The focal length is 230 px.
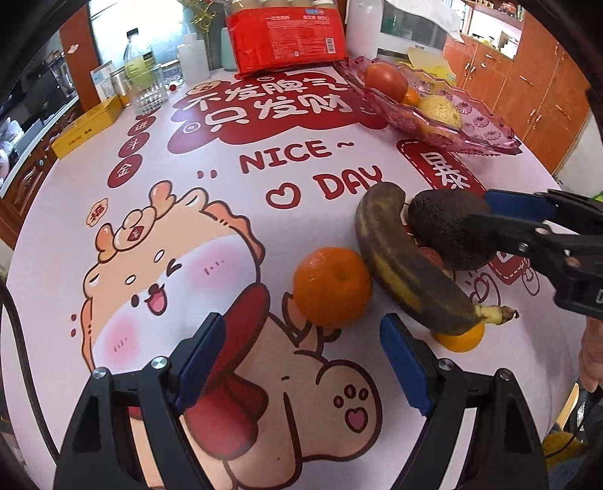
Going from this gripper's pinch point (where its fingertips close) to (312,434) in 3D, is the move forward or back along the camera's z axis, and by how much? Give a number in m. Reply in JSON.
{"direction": "back", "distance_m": 0.026}

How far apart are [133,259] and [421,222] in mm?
227

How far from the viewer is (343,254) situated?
0.123 m

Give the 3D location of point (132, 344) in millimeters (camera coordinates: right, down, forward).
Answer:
(-118, 63, 124)

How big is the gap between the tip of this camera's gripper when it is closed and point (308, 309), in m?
0.015

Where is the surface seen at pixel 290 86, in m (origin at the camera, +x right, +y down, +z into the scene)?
(-0.017, -0.295, 0.326)

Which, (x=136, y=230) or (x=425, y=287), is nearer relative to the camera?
(x=425, y=287)

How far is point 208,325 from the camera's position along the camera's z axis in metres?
0.097

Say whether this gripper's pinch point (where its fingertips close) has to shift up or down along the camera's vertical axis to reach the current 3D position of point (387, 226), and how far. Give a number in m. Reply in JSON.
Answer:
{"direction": "up", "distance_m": 0.051}

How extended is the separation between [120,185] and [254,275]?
0.210 metres

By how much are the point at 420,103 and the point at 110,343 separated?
0.397 metres

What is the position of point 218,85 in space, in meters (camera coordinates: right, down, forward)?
(-0.161, -0.334, 0.344)

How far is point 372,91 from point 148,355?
28.8 cm

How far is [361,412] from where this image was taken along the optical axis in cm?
11.1

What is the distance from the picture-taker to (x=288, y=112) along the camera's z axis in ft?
0.880

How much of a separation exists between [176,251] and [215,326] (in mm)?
90

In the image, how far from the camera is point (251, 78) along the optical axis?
0.359 meters

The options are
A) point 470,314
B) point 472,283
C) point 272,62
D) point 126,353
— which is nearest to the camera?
point 470,314

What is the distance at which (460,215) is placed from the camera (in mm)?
118

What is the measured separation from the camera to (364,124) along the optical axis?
0.849ft

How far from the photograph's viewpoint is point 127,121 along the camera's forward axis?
0.302 m

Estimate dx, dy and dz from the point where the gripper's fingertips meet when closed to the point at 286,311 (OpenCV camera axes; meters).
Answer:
(-0.008, 0.000, 0.012)

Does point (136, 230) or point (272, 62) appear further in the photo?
point (272, 62)

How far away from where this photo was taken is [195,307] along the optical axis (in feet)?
0.463

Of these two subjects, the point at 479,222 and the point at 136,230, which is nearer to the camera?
the point at 479,222

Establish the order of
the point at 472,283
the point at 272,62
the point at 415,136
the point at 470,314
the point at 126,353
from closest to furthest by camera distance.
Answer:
the point at 470,314 < the point at 126,353 < the point at 472,283 < the point at 415,136 < the point at 272,62

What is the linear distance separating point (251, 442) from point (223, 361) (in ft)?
0.177
